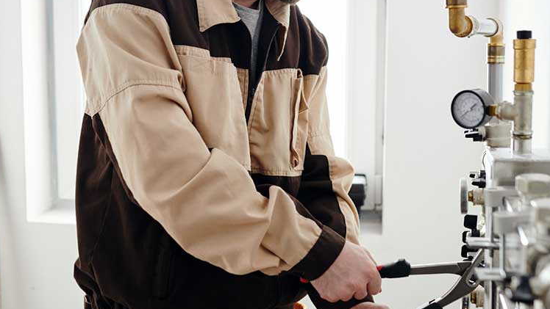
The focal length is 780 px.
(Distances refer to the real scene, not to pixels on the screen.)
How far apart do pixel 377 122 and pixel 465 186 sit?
1.04m

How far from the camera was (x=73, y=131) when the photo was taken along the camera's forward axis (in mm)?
2431

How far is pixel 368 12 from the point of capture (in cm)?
224

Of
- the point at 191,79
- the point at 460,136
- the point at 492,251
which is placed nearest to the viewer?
the point at 492,251

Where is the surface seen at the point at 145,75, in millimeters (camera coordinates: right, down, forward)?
(-199, -121, 1188)

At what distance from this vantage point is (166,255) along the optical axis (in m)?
1.31

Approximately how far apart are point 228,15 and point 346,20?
0.98 meters

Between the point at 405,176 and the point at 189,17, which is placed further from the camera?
the point at 405,176

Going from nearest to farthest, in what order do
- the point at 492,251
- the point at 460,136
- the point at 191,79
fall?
the point at 492,251 → the point at 191,79 → the point at 460,136

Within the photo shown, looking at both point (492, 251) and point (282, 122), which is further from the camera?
point (282, 122)

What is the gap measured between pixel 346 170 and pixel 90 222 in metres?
0.54

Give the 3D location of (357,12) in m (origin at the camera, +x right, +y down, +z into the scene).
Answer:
(0.24, -0.41, 2.24)

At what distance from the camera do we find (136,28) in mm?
1242

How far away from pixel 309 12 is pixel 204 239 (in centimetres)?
128

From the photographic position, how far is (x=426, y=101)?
6.92 feet

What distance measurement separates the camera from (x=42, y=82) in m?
2.40

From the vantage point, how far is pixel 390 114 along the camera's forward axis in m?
2.12

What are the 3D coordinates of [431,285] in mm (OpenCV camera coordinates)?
(426, 357, 2166)

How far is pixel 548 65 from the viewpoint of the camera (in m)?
1.26

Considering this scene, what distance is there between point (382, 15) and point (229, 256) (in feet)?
4.15

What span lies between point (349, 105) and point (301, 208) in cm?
100

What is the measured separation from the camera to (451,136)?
2.11 metres

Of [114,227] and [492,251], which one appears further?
[114,227]
